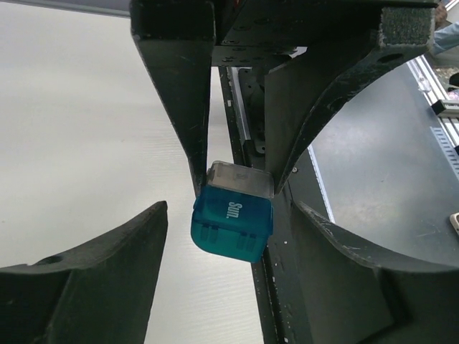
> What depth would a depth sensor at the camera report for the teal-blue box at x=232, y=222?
5.4 inches.
